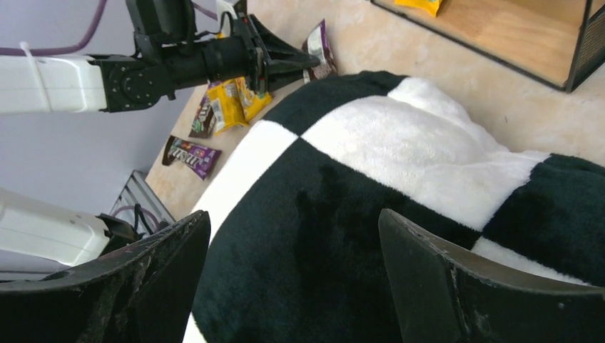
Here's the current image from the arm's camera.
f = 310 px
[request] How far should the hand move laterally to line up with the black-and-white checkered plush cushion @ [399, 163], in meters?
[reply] About 0.066 m right, I think.
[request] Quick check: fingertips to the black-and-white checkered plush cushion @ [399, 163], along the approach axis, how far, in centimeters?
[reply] About 5.1 cm, forward only.
